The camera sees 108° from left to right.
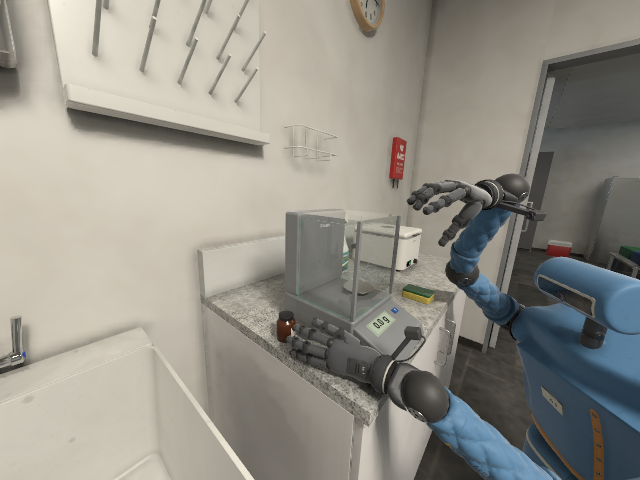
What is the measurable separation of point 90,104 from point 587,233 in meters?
7.97

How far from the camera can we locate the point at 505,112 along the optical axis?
1.66 meters

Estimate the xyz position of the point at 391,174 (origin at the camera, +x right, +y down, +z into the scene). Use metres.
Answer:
(0.533, -0.488, 1.748)

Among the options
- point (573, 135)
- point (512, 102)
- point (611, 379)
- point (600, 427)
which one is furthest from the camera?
point (573, 135)

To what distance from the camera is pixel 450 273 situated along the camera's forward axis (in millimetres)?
729

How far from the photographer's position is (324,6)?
101.6 centimetres

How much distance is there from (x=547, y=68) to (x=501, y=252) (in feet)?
4.01

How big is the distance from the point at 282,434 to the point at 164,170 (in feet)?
2.54

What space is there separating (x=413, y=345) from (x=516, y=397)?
1.62 meters

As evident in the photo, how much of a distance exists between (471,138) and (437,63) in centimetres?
67.7

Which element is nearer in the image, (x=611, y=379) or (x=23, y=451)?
(x=23, y=451)

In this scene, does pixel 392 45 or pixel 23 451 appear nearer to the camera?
pixel 23 451

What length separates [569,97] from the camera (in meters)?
3.65

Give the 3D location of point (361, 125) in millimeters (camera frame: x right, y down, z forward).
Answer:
(244, -674, 1380)

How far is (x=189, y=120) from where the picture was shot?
0.63 metres

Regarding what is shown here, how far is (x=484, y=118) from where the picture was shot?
1.74 m

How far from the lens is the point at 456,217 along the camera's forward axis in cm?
49.2

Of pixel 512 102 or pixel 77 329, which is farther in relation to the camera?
pixel 512 102

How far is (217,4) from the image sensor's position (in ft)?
2.25

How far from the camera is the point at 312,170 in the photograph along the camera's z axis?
3.699 ft

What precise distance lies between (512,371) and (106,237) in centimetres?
249.2

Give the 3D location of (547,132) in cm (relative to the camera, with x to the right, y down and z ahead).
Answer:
(523.0, -247.2, 539.3)

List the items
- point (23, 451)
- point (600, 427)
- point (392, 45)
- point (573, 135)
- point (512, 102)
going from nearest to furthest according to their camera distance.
point (23, 451), point (600, 427), point (392, 45), point (512, 102), point (573, 135)
